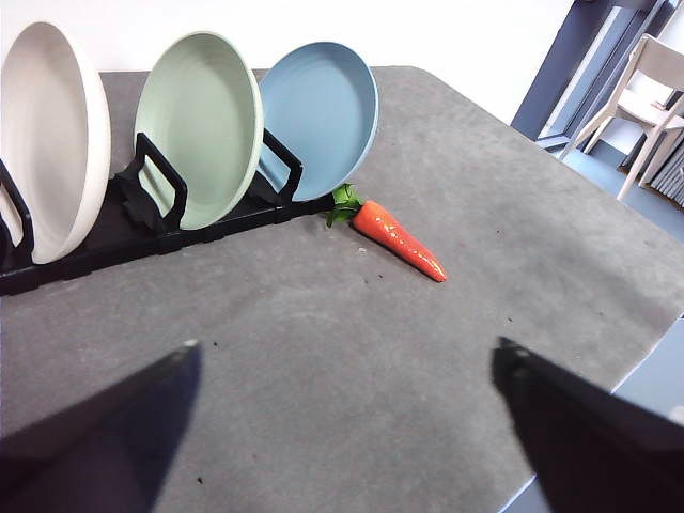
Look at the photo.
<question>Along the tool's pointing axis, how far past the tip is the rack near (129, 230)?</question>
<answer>about 0.366 m</answer>
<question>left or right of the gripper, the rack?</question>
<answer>left</answer>
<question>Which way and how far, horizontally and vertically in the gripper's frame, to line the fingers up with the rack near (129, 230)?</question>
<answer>0.227 m to the left, 0.078 m down</answer>
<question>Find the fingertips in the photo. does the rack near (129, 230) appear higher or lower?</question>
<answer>higher</answer>
